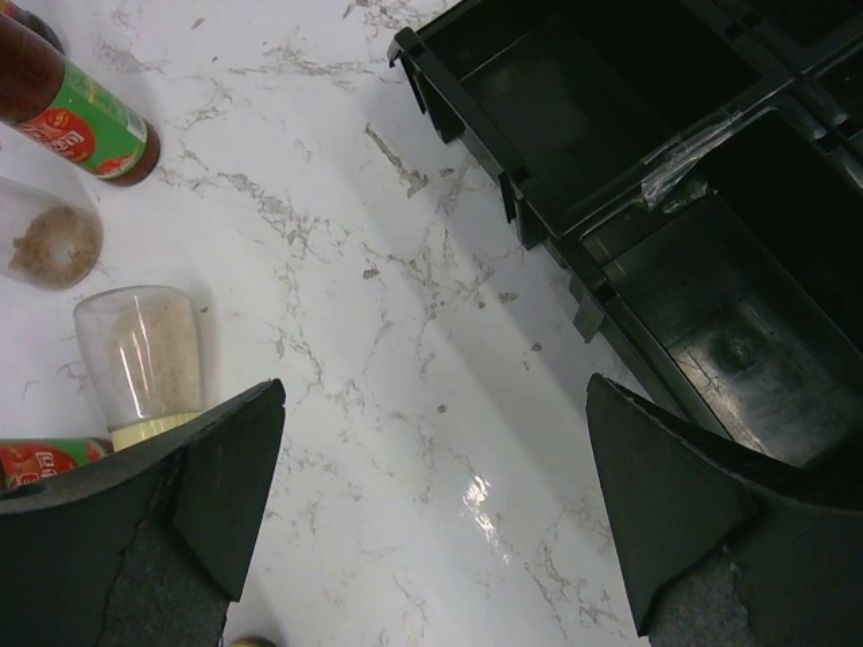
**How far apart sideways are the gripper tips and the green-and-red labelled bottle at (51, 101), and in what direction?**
Close to 8.6 inches to the left.

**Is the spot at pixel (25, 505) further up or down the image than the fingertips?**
The spot at pixel (25, 505) is further down in the image.

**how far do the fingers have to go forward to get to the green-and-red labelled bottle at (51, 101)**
Estimated 8.1 inches.

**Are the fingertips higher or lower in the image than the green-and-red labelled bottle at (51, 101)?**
The fingertips are lower in the image.

